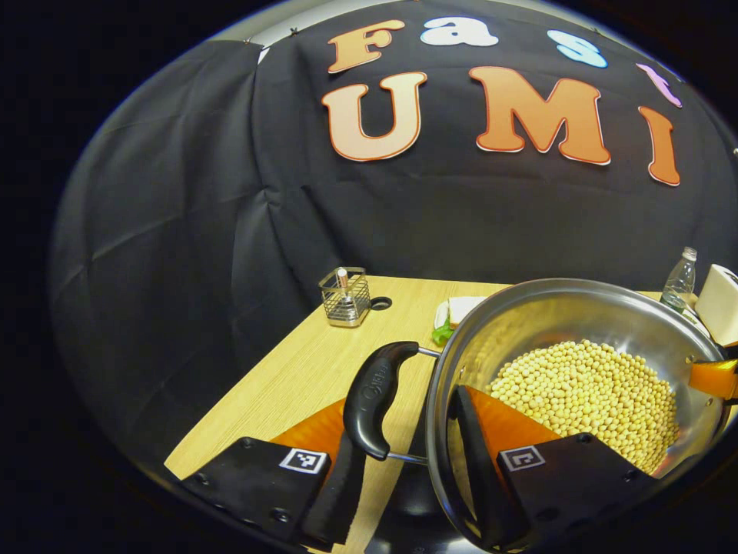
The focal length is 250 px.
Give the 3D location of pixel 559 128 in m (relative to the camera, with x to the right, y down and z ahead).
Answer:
(0.373, -0.364, 0.290)

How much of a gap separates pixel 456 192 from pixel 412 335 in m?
0.362

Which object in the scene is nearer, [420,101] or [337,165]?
[420,101]

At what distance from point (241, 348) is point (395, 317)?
44.1 cm

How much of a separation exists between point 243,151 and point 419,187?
0.532 meters

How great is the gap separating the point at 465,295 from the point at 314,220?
485 mm

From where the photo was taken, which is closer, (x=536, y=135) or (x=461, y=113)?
(x=536, y=135)

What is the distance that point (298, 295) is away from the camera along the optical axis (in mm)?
751

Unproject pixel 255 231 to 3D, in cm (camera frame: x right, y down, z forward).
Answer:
(-32.6, -14.4, 62.5)

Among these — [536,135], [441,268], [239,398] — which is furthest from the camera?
[441,268]

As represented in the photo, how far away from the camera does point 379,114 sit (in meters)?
0.452

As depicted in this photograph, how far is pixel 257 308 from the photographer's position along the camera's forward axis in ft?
2.059

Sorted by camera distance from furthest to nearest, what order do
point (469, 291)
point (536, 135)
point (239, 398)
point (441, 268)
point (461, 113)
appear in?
point (441, 268) > point (469, 291) > point (461, 113) > point (536, 135) > point (239, 398)

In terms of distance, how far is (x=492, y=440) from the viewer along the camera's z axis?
0.069 meters

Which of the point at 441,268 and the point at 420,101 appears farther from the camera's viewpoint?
the point at 441,268

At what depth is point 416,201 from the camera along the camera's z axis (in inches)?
21.37

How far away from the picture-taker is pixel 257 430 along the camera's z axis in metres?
0.231

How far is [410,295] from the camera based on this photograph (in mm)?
546

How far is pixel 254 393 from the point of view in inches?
11.69

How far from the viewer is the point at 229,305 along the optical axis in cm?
55.8

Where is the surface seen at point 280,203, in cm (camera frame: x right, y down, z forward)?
(-26.7, -24.1, 65.6)

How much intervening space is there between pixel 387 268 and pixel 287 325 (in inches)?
14.27

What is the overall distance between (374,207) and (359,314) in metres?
0.320
